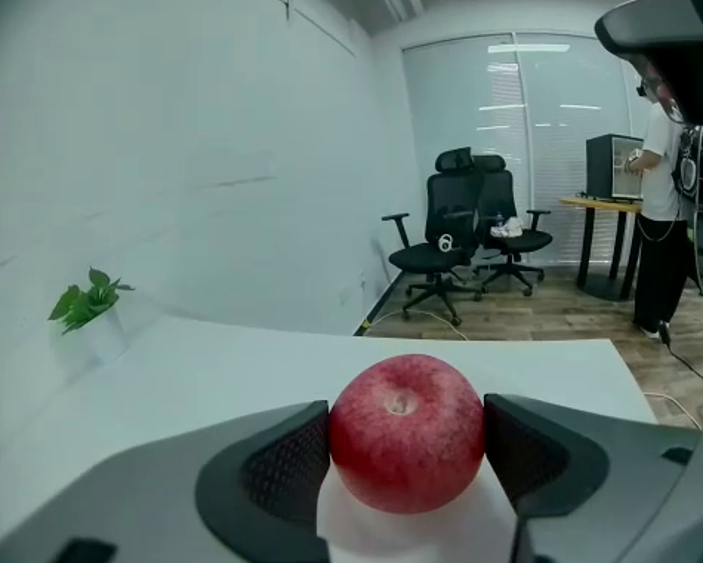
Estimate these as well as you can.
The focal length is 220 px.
Question: Along the viewing direction, how far away is the spot at pixel (384, 151), in m? Format: JSON
Answer: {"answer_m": 1.88}

Question: Please report the distance between the lens and the spot at pixel (517, 110). I need it in m. Format: JSON
Answer: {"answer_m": 1.36}

Question: Now find how far the spot at pixel (574, 214) is from the spot at pixel (384, 151). I need it in m. Format: JSON
Answer: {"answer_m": 1.90}

Question: Can you tell how far the spot at pixel (574, 214) is from the camera, in m? Format: JSON
Answer: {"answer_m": 1.40}

Question: What is the depth value of the spot at pixel (388, 451), in m? Format: JSON
Answer: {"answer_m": 0.06}

